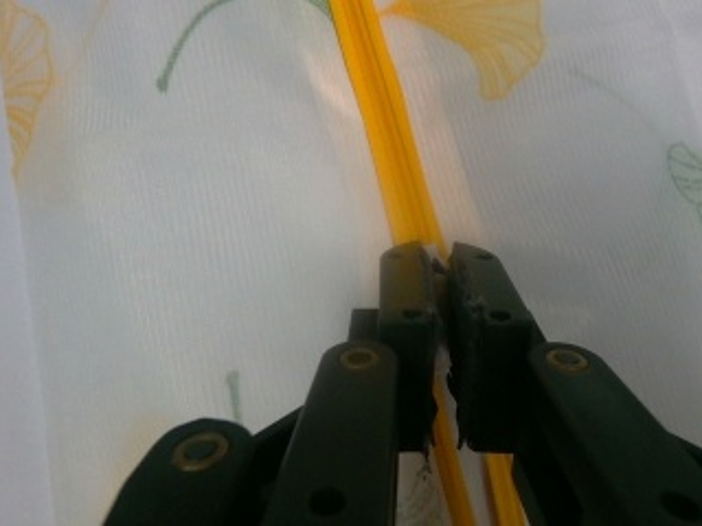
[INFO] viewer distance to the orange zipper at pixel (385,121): 11.7 cm
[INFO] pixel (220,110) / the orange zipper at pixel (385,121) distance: 4.1 cm
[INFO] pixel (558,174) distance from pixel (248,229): 7.6 cm
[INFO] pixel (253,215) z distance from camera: 11.7 cm
